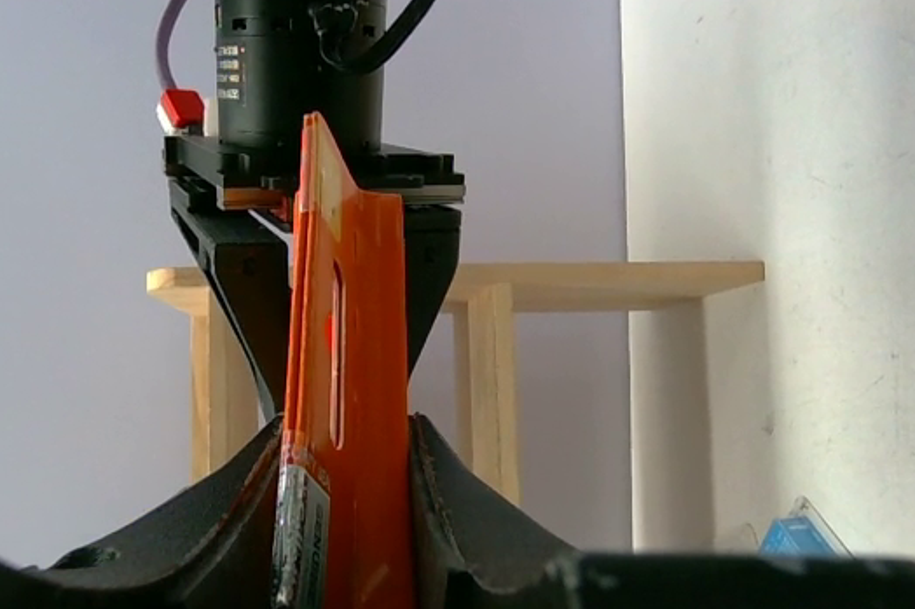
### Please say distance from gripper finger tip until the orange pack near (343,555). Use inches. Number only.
1.7

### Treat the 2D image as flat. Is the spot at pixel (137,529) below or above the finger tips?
below

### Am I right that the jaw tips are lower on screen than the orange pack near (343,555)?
no

